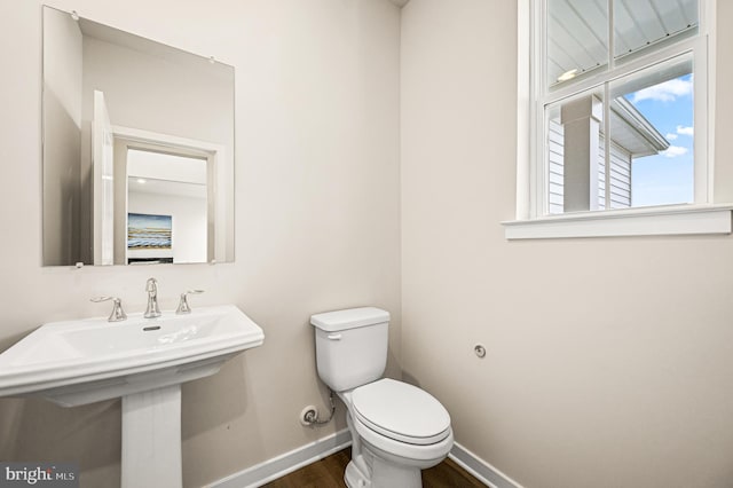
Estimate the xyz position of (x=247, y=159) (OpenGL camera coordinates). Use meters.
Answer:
(-0.57, 0.40, -1.48)

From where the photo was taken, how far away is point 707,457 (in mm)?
923

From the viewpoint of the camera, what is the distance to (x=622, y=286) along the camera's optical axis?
42.2 inches

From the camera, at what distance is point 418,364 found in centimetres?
188

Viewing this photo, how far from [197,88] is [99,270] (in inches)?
34.0

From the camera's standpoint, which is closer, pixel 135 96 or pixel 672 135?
pixel 672 135

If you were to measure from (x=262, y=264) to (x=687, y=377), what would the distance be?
5.35ft

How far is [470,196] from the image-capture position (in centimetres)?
158

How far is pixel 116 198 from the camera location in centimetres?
124

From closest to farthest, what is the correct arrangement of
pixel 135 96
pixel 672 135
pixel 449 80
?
pixel 672 135
pixel 135 96
pixel 449 80

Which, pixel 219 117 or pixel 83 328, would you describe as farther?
pixel 219 117

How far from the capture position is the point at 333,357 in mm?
1531

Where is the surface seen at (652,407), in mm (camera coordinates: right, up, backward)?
(943, -539, -1022)

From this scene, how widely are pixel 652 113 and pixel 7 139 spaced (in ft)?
7.40

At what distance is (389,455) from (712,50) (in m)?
1.70

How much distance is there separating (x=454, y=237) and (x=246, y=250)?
105 cm

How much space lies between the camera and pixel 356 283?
71.9 inches

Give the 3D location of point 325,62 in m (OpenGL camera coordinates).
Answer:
(-0.22, 1.00, -1.70)

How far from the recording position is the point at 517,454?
1386 millimetres

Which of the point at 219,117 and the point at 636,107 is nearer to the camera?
the point at 636,107

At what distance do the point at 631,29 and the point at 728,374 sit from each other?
1219mm

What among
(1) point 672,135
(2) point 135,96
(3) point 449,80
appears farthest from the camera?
(3) point 449,80

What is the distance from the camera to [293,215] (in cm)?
160
